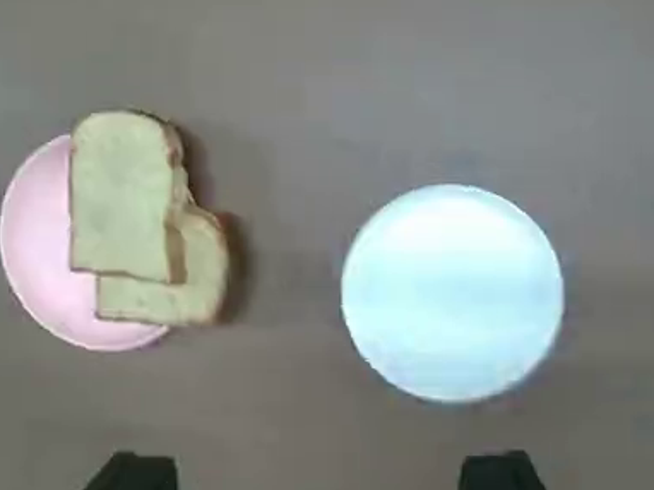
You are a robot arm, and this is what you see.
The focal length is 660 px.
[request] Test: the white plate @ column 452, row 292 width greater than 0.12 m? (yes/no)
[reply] yes
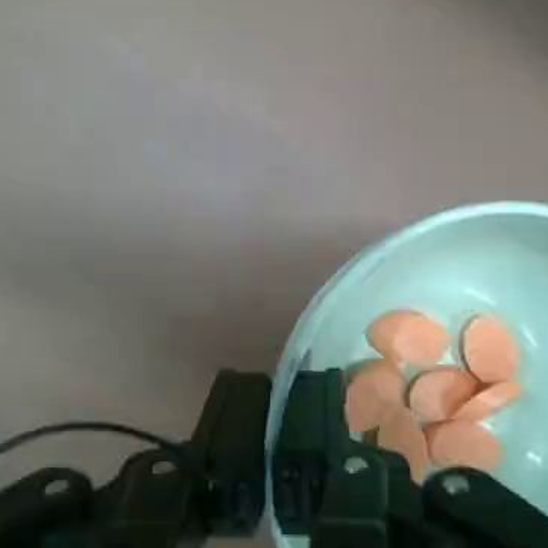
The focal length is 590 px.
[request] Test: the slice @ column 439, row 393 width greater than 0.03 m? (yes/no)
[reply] no
